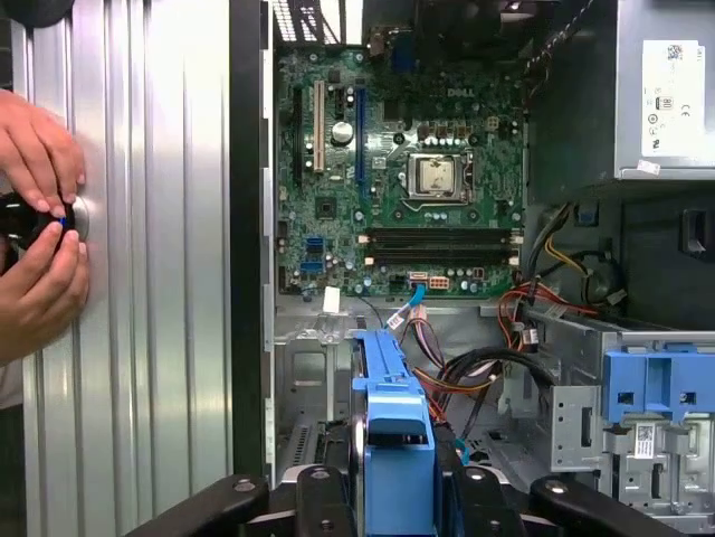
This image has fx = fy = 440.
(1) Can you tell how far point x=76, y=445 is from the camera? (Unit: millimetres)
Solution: It's roughly 462 mm from the lens.
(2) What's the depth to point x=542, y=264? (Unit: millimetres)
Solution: Looks like 452 mm.
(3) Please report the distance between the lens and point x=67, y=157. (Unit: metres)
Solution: It's roughly 0.422 m from the lens.
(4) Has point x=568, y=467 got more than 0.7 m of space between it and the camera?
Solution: nope
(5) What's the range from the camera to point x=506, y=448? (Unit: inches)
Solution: Around 17.2 in.
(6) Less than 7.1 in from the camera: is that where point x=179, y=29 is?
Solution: nope
